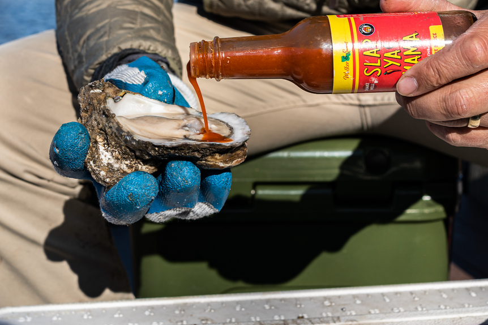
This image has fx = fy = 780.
Say how far pixel (410, 81) is from the glass bottle at (334, 51).
A: 3cm B: 5cm
=> B
Where along the depth axis is the green cooler at (313, 222), counting from the camera?
A: 32cm B: 70cm C: 15cm D: 150cm
=> B
Work out how far the blue gripped work glove at (142, 185) is from the camera's viewpoint.
A: 23cm B: 45cm
=> B
When you look at this picture and think about how far things are from the camera, which would you say is nearer, pixel (343, 107) or pixel (410, 81)?
A: pixel (343, 107) B: pixel (410, 81)
=> B
Is it pixel (82, 13) or the oyster at (152, 133) that's farther from the camera?
A: pixel (82, 13) B: the oyster at (152, 133)
=> A
